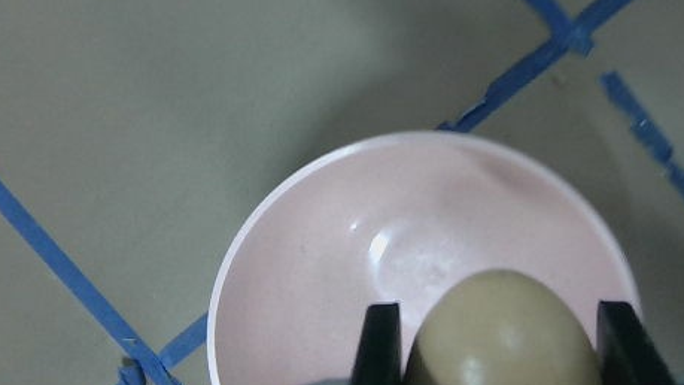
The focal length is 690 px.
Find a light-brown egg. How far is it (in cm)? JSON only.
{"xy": [504, 379], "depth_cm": 13.3}
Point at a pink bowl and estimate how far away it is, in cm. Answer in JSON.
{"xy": [391, 218], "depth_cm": 30.3}
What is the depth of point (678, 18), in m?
0.304
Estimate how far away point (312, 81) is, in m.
0.313
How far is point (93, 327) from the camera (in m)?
0.328
